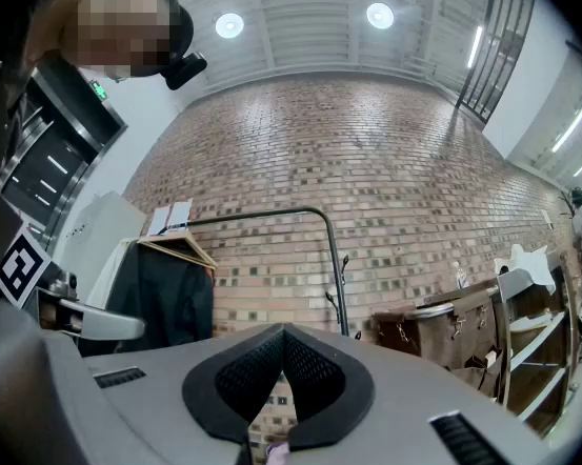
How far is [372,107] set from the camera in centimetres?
164.8

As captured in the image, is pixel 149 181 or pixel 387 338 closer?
pixel 387 338

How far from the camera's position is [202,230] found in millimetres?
1042

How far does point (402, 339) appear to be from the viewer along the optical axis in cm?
39.0

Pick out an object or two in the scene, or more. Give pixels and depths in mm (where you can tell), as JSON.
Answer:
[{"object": "wooden hanger", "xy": [183, 249]}, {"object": "rack rail", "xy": [256, 216], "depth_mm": 783}, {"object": "dark coat", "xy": [165, 296], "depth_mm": 586}]

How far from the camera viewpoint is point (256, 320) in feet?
2.428

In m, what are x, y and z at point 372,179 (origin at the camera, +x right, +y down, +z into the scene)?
(0.588, -0.391, 1.076)

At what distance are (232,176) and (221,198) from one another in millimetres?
236

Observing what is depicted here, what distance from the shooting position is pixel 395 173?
1090 millimetres

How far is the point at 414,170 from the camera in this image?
1.087 m

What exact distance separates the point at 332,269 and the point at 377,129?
1522 millimetres

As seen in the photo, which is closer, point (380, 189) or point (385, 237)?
point (385, 237)

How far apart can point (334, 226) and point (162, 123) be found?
11.847 ft

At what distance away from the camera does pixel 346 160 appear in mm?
1192

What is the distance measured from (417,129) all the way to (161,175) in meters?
2.950

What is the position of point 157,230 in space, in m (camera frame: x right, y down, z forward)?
(-1.120, -0.029, 1.108)

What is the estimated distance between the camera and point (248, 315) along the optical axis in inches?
29.73

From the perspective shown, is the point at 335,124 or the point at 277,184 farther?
the point at 335,124
